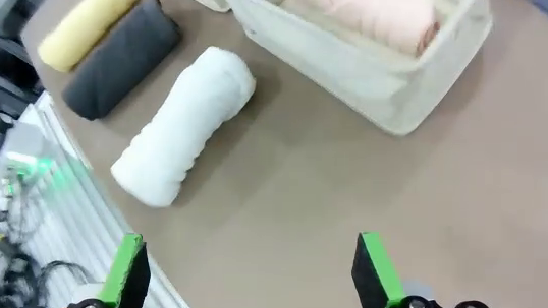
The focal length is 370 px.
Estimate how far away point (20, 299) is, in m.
0.716
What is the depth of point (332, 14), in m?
0.429
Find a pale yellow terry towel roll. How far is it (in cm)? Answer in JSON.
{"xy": [87, 21], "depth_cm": 58.7}
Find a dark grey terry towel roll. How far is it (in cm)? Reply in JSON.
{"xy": [121, 57], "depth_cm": 51.4}
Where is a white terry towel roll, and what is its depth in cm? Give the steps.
Position in the image: (186, 125)
Edges: (133, 195), (238, 55)
Span in the image = √((238 - 133)² + (195 - 55)²) = 175 px
Real span ≈ 20.9 cm
Depth = focal length × real span / span in the image = 370 × 20.9 / 175 = 44.2 cm
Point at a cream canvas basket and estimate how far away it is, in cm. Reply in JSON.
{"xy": [369, 83], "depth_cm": 32.4}
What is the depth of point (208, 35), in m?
0.542
